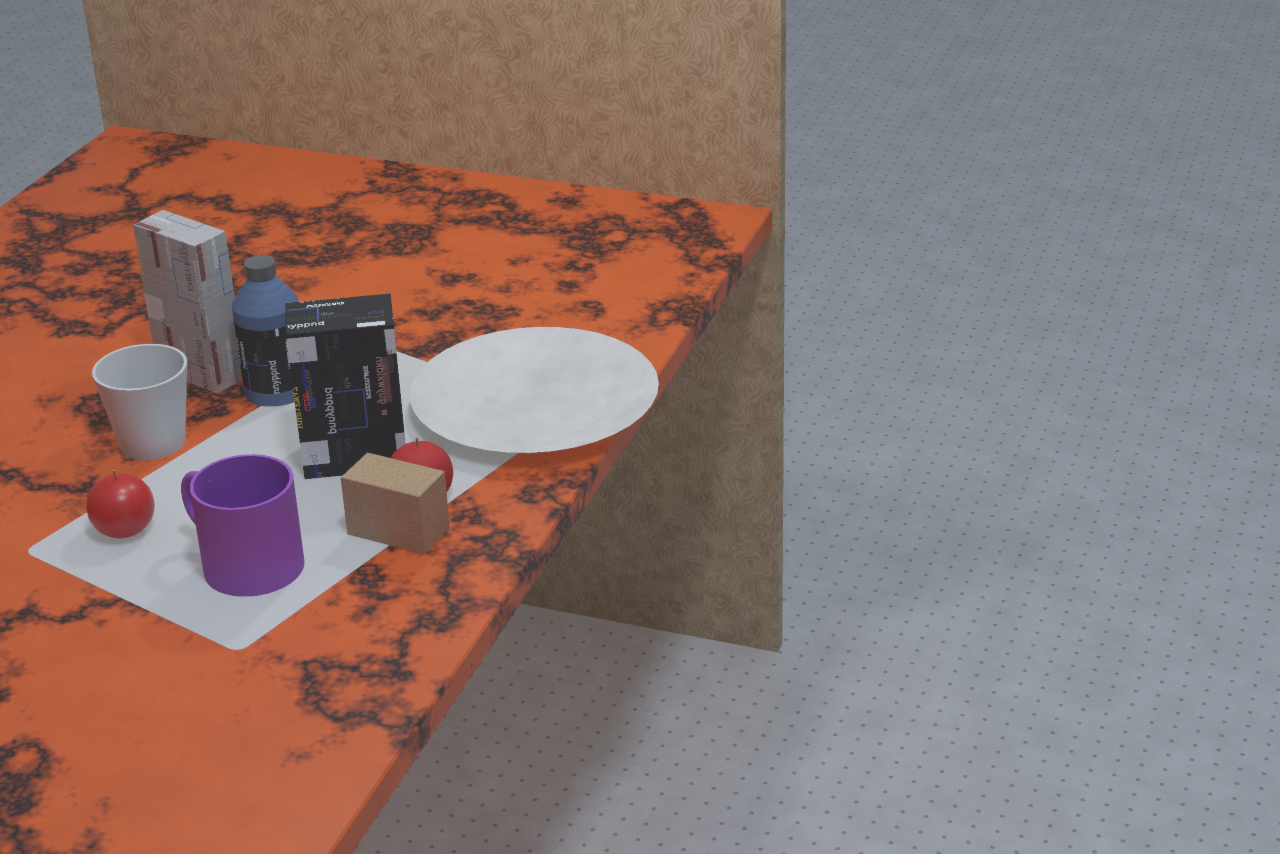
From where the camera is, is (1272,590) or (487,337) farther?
(1272,590)

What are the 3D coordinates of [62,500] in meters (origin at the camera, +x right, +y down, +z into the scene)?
(-0.545, 0.069, 2.054)

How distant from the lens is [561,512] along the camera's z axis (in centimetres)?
201.1

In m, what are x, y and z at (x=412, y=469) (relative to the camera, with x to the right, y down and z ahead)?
(-0.205, 0.038, 1.963)

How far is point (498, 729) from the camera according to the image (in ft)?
9.060

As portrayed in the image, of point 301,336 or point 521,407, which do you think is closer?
point 301,336

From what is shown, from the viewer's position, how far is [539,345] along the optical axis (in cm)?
225.3

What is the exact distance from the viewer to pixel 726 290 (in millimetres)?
2417

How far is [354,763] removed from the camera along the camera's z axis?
1.715 m

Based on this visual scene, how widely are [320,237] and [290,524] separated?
68.8 cm

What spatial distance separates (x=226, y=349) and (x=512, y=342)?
29.1 cm

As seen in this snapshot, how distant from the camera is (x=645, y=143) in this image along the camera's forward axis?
8.402 feet

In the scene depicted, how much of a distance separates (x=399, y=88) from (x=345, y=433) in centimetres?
72.0

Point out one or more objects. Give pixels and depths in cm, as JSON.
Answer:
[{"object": "plate", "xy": [534, 389], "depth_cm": 219.6}]

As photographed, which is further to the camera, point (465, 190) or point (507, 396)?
point (465, 190)

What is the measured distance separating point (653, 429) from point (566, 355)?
0.538 meters

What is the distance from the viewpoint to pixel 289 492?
6.209 ft

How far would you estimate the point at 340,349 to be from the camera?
200.5cm
